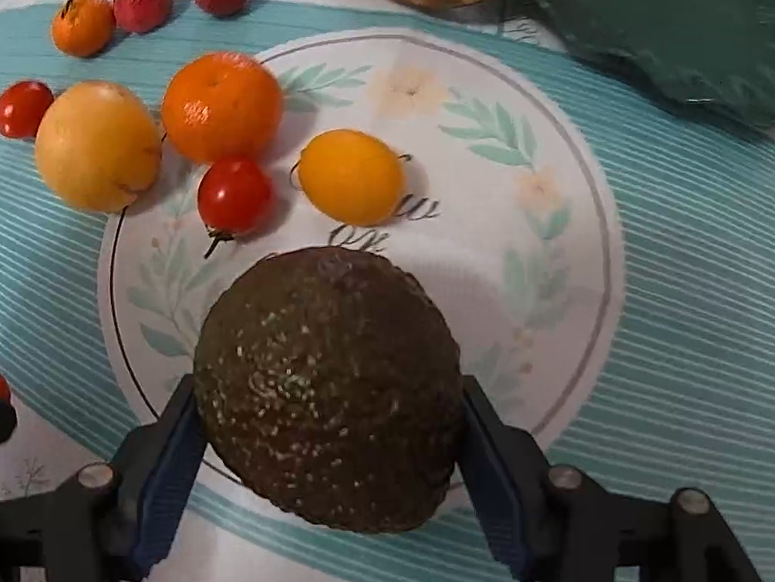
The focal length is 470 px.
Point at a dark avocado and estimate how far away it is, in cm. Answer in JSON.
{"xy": [331, 385], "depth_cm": 8.3}
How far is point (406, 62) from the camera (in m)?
0.193
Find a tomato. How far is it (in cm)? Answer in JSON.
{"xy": [234, 195], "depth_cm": 15.7}
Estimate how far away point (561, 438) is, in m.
0.132
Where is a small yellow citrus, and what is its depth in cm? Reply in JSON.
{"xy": [352, 176], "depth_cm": 14.9}
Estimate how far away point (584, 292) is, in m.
0.147
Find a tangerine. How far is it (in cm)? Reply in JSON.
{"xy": [82, 24], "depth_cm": 21.0}
